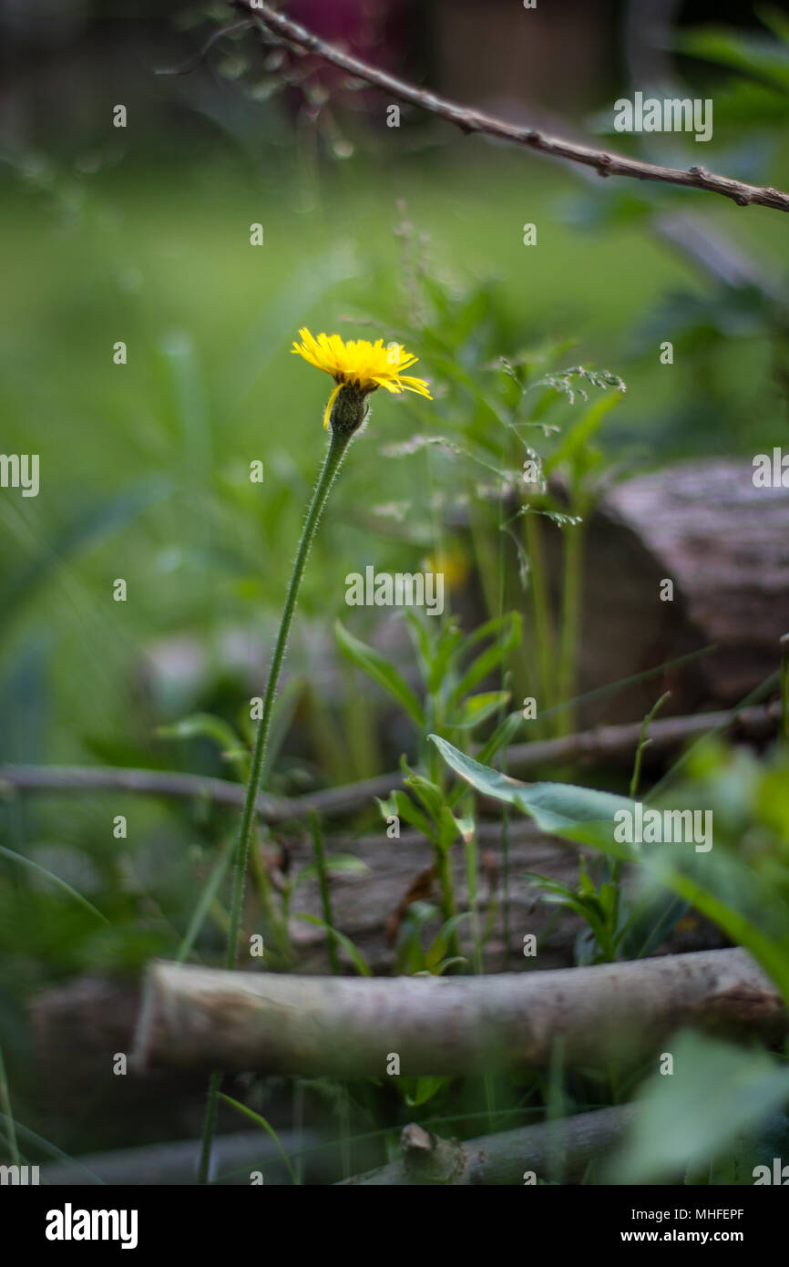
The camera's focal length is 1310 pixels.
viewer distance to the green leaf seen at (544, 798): 30.3 centimetres
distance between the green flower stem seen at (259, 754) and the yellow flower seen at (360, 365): 10.1 centimetres
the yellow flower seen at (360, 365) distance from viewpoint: 32.9 centimetres
